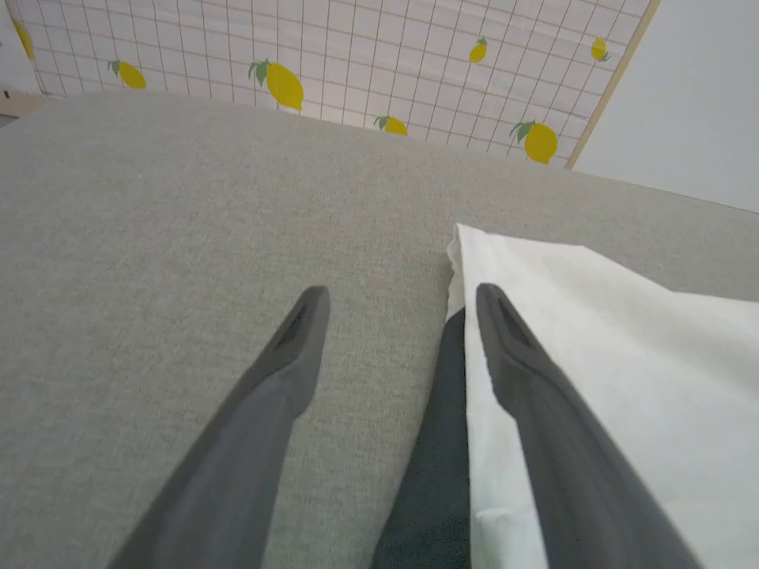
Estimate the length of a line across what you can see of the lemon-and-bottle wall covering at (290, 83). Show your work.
Physical size ≈ 128.0 cm
Edges: (41, 83), (607, 83)
Apparent size = 607 - 41 = 566 px
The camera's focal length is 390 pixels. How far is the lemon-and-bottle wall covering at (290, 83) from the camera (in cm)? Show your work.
Depth = focal length * physical size / apparent size = 390 * 128.0 / 566 = 88.2 cm
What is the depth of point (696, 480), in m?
0.164
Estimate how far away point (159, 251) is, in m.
0.222
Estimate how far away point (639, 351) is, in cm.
20.5
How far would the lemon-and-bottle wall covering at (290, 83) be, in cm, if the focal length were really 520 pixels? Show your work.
Depth = focal length * physical size / apparent size = 520 * 128.0 / 566 = 117.6 cm
